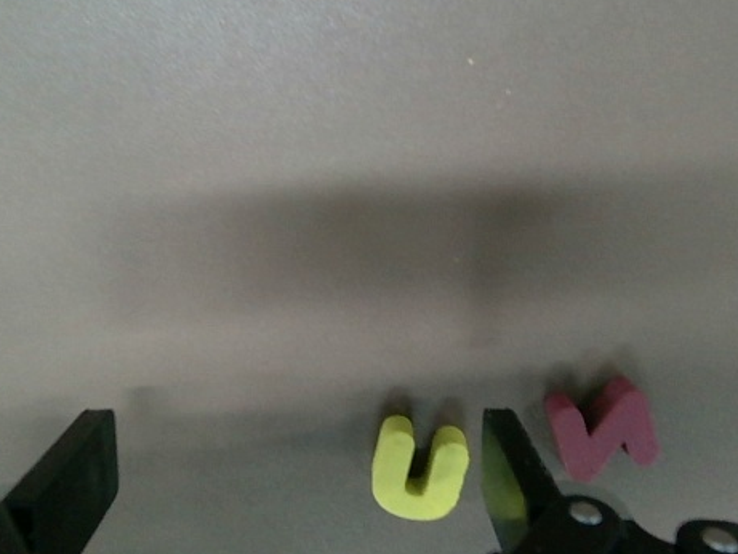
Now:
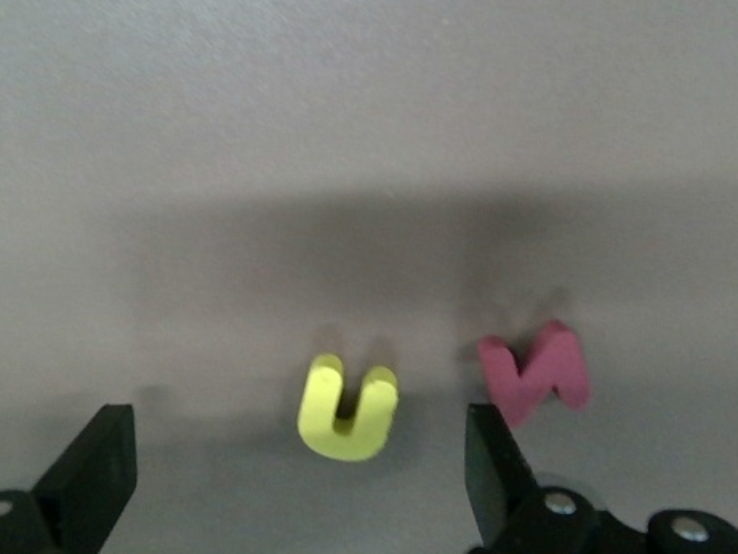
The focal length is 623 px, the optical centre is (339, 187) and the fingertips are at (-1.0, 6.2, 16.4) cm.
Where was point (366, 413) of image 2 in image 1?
[438, 472]
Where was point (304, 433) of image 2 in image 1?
[377, 492]
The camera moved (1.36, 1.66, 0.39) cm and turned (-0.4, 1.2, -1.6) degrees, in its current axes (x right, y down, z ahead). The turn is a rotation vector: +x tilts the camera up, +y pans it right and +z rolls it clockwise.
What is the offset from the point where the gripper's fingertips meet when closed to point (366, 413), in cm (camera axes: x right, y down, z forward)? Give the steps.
Match in image 1: (438, 472)
Lens distortion: small
With the camera's turn undone = (438, 472) rotated by (0.4, -1.2, 1.6) degrees = (416, 468)
Shift in y = 468 - 413 = 55 px
Pixels from centre = 468 - 187 = 281 px
Depth = (focal length · move down - pixels from centre · move ahead) / shift = (623 · 1.66 - 281 · 0.39) / 55 = (1034.18 - 109.59) / 55 = 924.59 / 55 = 16.8 cm
Right of the camera = (x - centre x) · depth / focal length = (366 - 339) · 16.8 / 623 = 0.7 cm
Down from the camera = (y - centre y) · depth / focal length = (413 - 187) · 16.8 / 623 = 6.1 cm
From the fingertips = (right, down, depth) - fingertips = (0.7, 6.1, 16.8) - (-1.0, 6.2, 16.4) = (1.7, -0.1, 0.4) cm
Between the fingers? yes
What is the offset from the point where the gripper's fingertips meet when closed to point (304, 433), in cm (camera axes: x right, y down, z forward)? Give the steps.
Match in image 1: (377, 492)
Lens distortion: small
With the camera's turn undone = (377, 492) rotated by (0.4, -1.2, 1.6) degrees = (355, 487)
Shift in y = 487 - 433 = 54 px
Pixels from centre = 487 - 187 = 300 px
Depth = (focal length · move down - pixels from centre · move ahead) / shift = (623 · 1.66 - 300 · 0.39) / 54 = (1034.18 - 117) / 54 = 917.18 / 54 = 17.0 cm
Right of the camera = (x - centre x) · depth / focal length = (304 - 339) · 17.0 / 623 = -1.0 cm
Down from the camera = (y - centre y) · depth / focal length = (433 - 187) · 17.0 / 623 = 6.7 cm
From the fingertips = (right, down, depth) - fingertips = (-1.0, 6.7, 17.0) - (-1.0, 6.2, 16.4) = (0.0, 0.5, 0.6) cm
Between the fingers? yes
